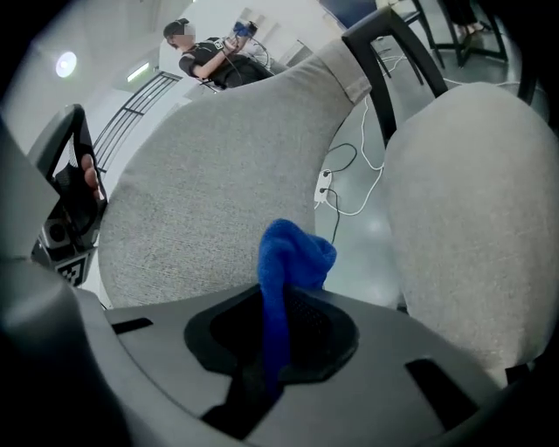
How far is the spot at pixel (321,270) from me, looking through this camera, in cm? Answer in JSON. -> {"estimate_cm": 10.9}
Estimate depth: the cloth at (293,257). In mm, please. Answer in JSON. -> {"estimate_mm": 106}
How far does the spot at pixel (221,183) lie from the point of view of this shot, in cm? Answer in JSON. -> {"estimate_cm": 15.1}
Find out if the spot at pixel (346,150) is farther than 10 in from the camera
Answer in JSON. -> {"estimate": true}
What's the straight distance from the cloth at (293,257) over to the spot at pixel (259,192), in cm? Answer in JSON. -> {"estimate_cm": 9.8}
